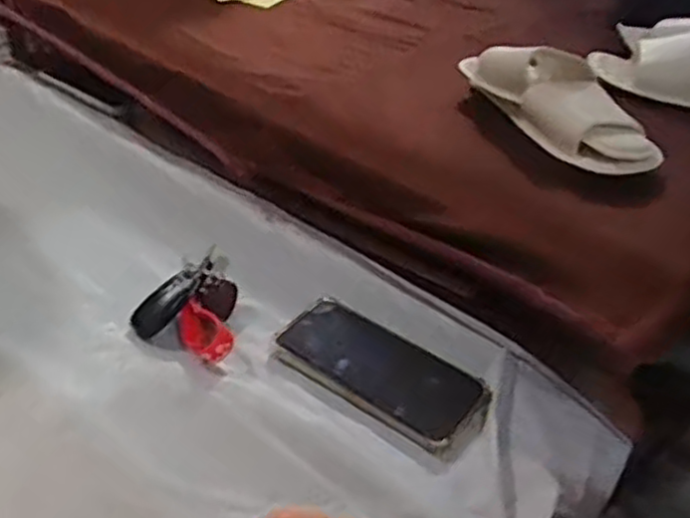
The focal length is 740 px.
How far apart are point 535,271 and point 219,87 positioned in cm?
39.8

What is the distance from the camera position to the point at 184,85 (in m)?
0.820

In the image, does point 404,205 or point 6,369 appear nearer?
point 6,369

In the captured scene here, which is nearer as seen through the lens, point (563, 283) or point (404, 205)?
point (563, 283)

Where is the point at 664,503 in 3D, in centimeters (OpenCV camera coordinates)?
(61.1, 46.7, 140.2)

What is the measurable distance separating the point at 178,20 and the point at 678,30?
23.85 inches

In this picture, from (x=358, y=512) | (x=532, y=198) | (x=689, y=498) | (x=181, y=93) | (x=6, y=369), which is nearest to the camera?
(x=358, y=512)

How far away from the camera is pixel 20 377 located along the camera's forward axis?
548mm

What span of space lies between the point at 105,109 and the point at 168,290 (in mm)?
394

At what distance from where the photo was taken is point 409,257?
0.691 meters

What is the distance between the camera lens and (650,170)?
2.163 feet

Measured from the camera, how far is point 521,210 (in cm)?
62.6

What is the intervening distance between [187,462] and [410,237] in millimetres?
282

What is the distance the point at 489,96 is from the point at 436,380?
1.059 feet

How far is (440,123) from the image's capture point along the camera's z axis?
0.733 meters

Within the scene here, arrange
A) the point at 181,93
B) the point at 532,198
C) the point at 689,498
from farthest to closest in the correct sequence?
the point at 689,498 > the point at 181,93 > the point at 532,198

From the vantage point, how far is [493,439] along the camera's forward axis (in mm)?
536

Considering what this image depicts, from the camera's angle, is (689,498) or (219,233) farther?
(689,498)

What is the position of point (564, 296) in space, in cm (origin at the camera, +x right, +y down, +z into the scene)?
(17.4, 3.0, 58.4)

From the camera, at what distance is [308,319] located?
613 mm

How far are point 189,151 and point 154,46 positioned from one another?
172 millimetres

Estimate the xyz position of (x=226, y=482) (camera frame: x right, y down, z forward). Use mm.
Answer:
(-79, 148, 494)

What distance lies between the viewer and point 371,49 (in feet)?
2.903
